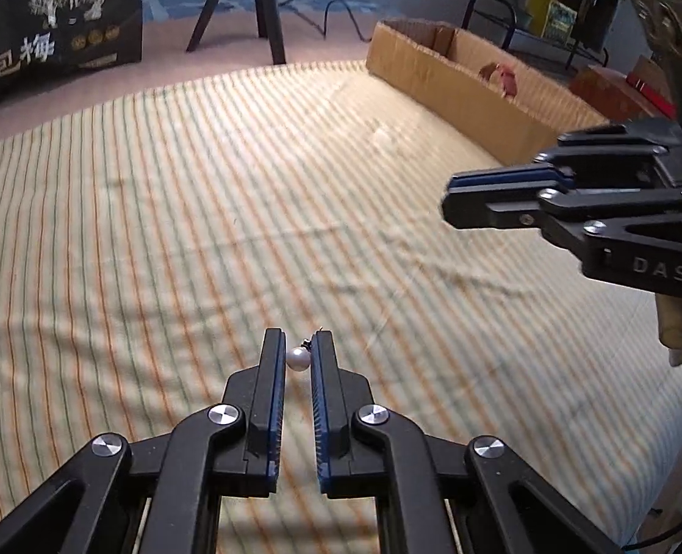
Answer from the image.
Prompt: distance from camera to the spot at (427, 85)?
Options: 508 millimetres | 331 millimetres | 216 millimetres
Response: 331 millimetres

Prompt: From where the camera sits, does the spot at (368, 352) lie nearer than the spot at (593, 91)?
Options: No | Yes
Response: Yes

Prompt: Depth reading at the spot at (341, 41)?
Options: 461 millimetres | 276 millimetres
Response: 461 millimetres

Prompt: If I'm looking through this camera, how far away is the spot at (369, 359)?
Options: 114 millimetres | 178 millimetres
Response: 178 millimetres

